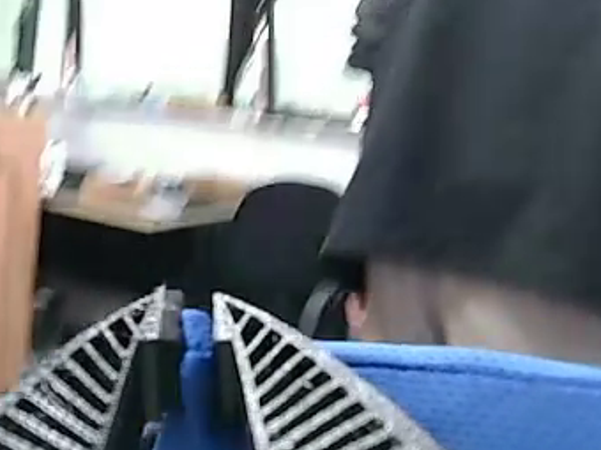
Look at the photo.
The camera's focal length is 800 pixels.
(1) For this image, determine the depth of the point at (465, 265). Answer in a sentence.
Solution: The distance between the lens and the point at (465, 265) is 0.729 m.
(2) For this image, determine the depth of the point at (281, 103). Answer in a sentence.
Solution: The distance between the lens and the point at (281, 103) is 2.173 m.
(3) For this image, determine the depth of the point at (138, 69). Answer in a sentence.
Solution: The distance between the lens and the point at (138, 69) is 2.422 m.
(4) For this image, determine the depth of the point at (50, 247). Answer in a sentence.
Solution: The distance between the lens and the point at (50, 247) is 2.155 m.
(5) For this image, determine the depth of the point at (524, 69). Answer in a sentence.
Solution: The distance between the lens and the point at (524, 69) is 0.691 m.
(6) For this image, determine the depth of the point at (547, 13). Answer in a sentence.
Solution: The distance between the lens and the point at (547, 13) is 0.679 m.
